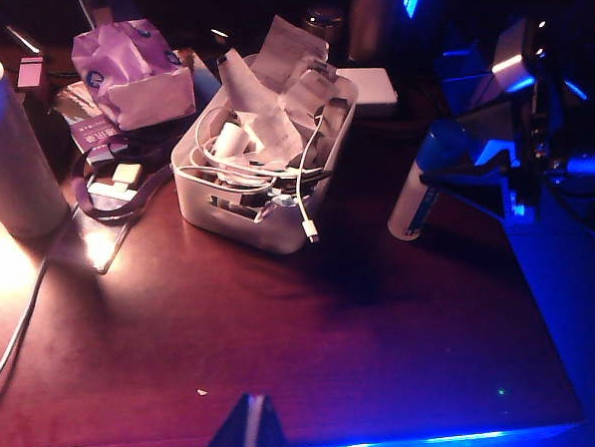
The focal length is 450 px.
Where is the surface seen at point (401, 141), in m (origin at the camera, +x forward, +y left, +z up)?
(0.623, -0.143, 0.114)

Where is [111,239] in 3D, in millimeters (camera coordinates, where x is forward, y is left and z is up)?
(486, 199, -18)

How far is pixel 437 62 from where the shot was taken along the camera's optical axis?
738 millimetres

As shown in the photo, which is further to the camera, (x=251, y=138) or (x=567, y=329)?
(x=567, y=329)

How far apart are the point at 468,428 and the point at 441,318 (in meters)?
0.105

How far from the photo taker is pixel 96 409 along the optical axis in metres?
0.388

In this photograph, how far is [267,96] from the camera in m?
0.504

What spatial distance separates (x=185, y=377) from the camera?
411mm

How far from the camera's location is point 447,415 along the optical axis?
1.353 ft

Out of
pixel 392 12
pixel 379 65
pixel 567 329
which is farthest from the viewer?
pixel 567 329

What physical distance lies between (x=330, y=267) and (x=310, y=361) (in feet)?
0.349

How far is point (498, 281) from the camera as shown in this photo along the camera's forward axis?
502mm

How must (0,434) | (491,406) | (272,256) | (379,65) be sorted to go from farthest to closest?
(379,65) → (272,256) → (491,406) → (0,434)

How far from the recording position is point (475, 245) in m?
0.528

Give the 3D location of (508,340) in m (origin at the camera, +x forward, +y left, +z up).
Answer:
(0.461, -0.214, -0.119)

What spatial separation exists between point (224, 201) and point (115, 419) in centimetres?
21.6

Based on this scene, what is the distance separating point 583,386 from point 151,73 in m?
1.372

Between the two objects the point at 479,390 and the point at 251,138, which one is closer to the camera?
the point at 479,390

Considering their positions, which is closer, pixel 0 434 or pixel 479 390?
pixel 0 434

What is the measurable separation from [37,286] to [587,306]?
1540mm

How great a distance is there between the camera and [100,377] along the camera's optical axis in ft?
1.326

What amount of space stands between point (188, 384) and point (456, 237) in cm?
33.6

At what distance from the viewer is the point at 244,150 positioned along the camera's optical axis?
507 mm
